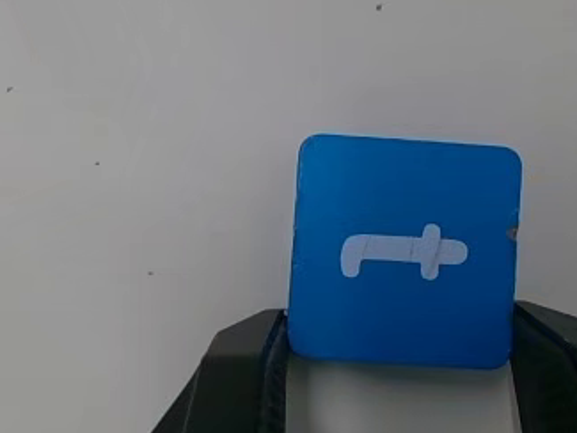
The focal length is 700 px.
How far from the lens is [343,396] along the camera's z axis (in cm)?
10.9

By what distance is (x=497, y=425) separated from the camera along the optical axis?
0.107 m

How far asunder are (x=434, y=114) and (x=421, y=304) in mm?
48

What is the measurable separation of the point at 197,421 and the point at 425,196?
42mm

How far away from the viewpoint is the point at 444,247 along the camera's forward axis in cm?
9.1

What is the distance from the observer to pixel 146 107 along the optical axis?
0.130 meters

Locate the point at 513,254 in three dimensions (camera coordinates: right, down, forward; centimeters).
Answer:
(3.0, 0.5, 9.1)

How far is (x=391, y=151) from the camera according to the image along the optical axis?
0.094 meters

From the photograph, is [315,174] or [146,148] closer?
[315,174]

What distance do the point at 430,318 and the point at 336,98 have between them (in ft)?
0.171

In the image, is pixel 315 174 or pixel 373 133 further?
pixel 373 133

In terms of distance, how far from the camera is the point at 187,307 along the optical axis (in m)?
0.123

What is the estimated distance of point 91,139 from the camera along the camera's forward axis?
13.0 cm

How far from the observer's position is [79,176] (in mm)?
129

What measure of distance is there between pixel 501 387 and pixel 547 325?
2.8cm

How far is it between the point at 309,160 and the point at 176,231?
0.040 metres

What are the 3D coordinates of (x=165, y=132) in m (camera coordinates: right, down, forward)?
(-0.022, -0.015, 0.129)

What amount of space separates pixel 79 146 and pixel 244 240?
0.035 m

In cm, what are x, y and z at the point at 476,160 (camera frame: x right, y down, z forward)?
(2.5, -0.7, 9.2)

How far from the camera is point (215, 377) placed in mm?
75
